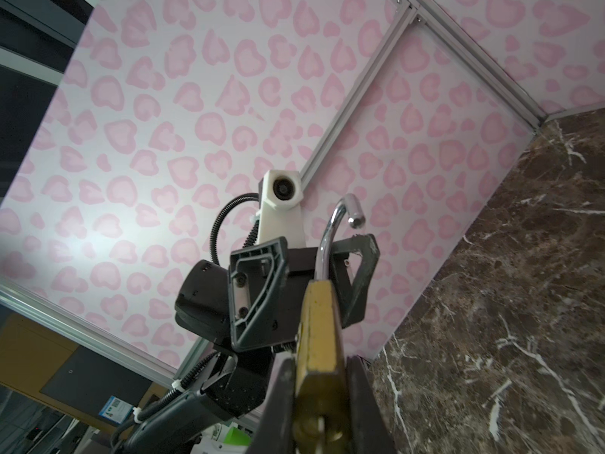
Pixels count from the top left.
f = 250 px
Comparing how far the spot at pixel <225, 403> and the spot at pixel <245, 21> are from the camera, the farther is the spot at pixel <245, 21>.
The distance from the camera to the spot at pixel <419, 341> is 53.3 cm.
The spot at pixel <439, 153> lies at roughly 62.2 cm from the camera.
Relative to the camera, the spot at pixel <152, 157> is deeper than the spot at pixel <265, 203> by 38.1 cm.
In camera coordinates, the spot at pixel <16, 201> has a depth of 62.7 cm.
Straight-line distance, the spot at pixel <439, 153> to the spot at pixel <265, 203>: 56.4 cm.
